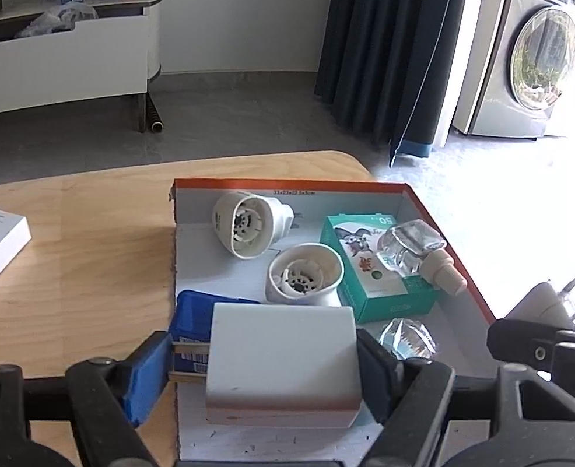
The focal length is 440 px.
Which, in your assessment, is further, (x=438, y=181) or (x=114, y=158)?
(x=438, y=181)

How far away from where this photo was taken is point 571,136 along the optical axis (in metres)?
2.08

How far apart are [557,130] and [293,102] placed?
4.814ft

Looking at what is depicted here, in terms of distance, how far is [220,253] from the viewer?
0.37 m

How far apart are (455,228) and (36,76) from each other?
4.016ft

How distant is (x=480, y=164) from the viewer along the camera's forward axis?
153.3 centimetres

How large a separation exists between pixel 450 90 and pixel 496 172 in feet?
1.29

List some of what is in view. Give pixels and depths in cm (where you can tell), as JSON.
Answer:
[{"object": "teal carton", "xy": [372, 291], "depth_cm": 31.8}, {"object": "blue box", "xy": [195, 317], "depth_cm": 24.5}, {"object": "orange-rimmed cardboard tray", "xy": [463, 329], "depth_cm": 32.3}, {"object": "clear refill bottle", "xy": [414, 250]}, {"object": "table", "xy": [28, 309], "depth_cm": 29.2}, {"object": "white box-shaped block", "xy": [282, 370], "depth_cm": 12.8}]

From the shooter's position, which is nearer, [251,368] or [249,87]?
[251,368]

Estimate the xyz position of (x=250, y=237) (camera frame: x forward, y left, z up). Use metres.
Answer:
(0.358, 0.030, -0.003)

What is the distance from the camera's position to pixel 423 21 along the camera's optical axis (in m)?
1.11

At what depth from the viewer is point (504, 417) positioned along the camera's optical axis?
7.0cm

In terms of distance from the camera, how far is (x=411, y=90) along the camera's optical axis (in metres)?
1.21

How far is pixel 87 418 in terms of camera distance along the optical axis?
0.07 metres

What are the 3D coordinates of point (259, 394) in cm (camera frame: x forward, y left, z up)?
(12.2, 0.8, -4.8)

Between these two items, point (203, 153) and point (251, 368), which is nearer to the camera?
point (251, 368)

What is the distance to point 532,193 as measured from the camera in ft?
4.72

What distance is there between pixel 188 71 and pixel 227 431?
161.0cm
